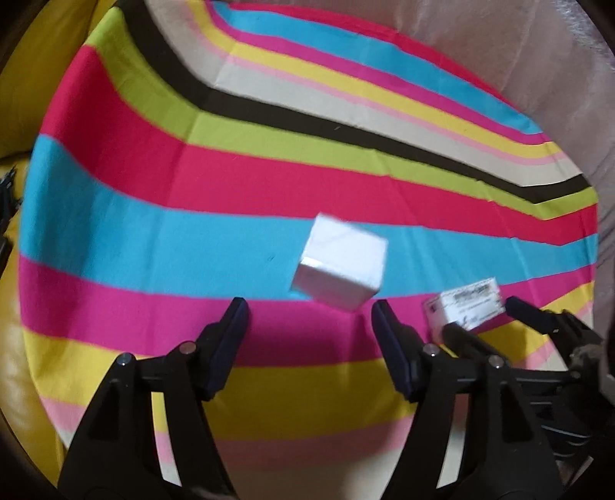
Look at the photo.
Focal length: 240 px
1. which is nearer, pixel (431, 199) or pixel (423, 119)
Comparing pixel (431, 199) and pixel (423, 119), the smaller distance from the camera belongs to pixel (431, 199).
2. the depth at pixel (464, 117)? Round it.
The depth at pixel (464, 117) is 0.35 m.
3. What is the depth value of pixel (310, 226)? Round it.
The distance from the camera to pixel (310, 226) is 0.17 m.
4. Estimate the camera's range to pixel (306, 97). Round it.
The distance between the lens and pixel (306, 97) is 0.25 m.
